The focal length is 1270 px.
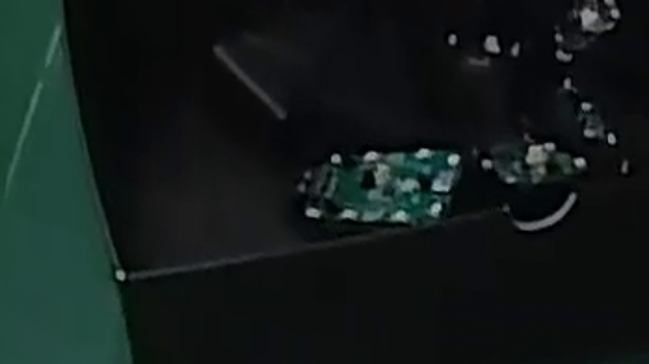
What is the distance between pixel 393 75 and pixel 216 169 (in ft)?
0.26

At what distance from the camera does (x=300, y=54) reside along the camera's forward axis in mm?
490

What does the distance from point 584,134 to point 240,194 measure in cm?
12.9

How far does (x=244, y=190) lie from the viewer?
47.4 centimetres

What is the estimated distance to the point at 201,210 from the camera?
1.522 ft

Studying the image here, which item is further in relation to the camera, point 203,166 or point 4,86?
point 4,86

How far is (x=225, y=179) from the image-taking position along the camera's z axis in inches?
18.68

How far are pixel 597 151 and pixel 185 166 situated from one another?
152mm

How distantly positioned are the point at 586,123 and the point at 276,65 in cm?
12.0

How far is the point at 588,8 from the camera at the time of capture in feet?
1.72

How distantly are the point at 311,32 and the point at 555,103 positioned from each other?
0.10 meters

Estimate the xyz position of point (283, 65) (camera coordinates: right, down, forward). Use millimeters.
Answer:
(-16, -44, 487)

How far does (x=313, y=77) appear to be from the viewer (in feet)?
1.60

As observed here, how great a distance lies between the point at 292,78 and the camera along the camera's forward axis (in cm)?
48.7

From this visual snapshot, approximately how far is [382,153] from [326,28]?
0.06 metres

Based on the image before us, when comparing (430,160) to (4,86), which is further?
(4,86)

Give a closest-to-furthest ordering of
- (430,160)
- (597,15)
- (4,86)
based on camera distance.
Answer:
(430,160), (597,15), (4,86)

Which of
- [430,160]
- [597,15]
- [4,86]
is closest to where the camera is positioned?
[430,160]

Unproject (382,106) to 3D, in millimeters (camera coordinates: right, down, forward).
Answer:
(22, -29, 489)

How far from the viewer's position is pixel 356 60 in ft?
1.62

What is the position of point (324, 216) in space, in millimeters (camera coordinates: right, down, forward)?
(0, 12, 458)

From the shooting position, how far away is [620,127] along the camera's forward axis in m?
0.47
